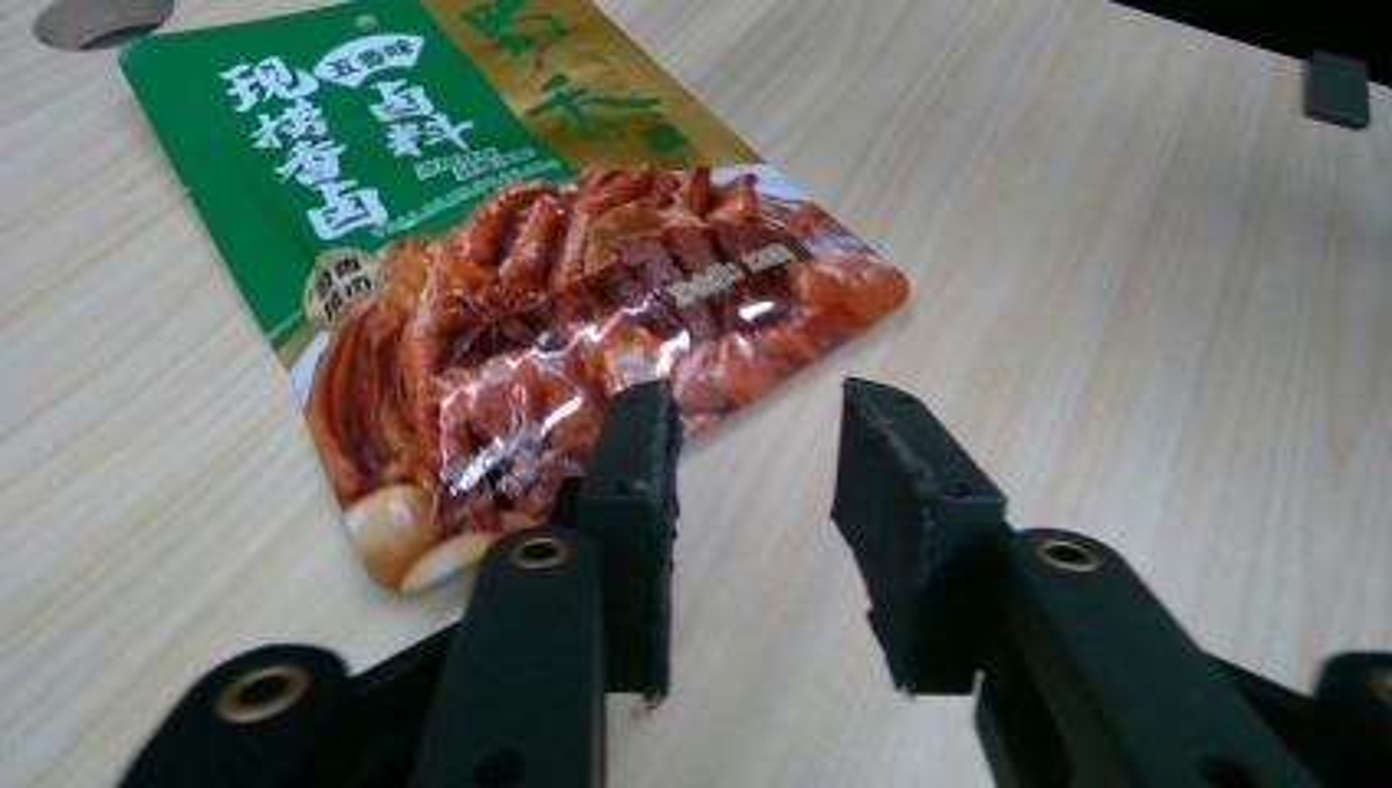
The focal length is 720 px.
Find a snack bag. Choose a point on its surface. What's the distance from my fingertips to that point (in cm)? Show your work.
Where the fingertips would meet: pixel (757, 441), depth ≈ 11.4 cm
Snack bag: pixel (510, 238), depth ≈ 20.8 cm
Ahead = object depth − fingertip depth = 20.8 − 11.4 = 9.4 cm
Right of the fingertips ≈ -6.4 cm
Down from the fingertips ≈ -5.3 cm
Straight-line distance = √(ahead² + right² + down²) = √(9.4² + (-6.4)² + (-5.3)²) = 12.5 cm
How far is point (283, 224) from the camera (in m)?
0.21
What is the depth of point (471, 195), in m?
0.21
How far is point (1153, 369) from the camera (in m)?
0.20
